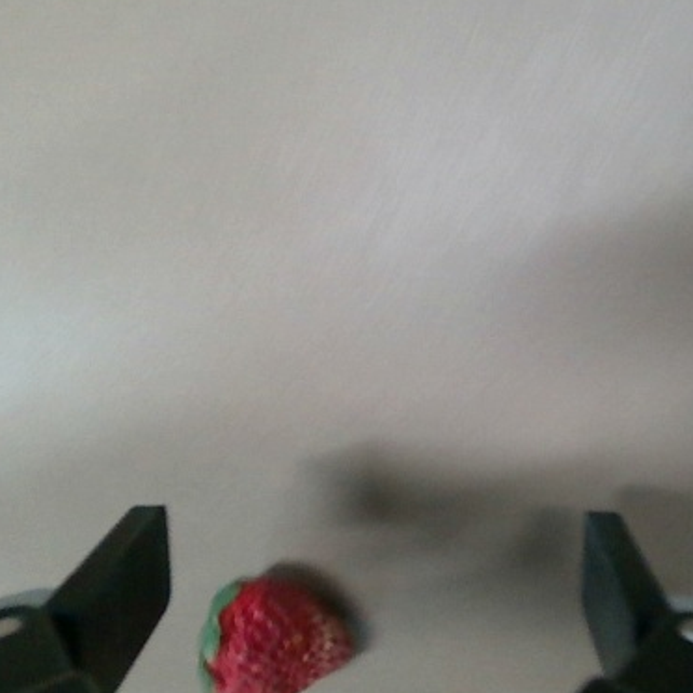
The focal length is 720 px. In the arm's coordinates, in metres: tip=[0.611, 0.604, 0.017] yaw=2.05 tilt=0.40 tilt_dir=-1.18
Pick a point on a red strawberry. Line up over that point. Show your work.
Red strawberry: at (274, 630)
Where the gripper would land: (426, 488)
Gap right in the picture ≈ -0.040 m
Gap up in the picture ≈ -0.041 m
Picture right, in the arm's axes = (cos(yaw), sin(yaw)) = (cos(2.05), sin(2.05)) = (-0.461, 0.887)
Picture up, in the arm's axes = (-sin(yaw), cos(yaw)) = (-0.887, -0.461)
Move = gap right × picture right + gap up × picture up = -0.040 × (-0.461, 0.887) + (-0.041) × (-0.887, -0.461) = (0.055, -0.017) m
Goal = tip + move = (0.611, 0.604) + (0.055, -0.017) = (0.666, 0.587) m
Length of the move = √(0.055² + (-0.017)²) = 0.058 m
Lined up to begin with (within 0.02 m)? 0.058 ≥ 0.02, so no
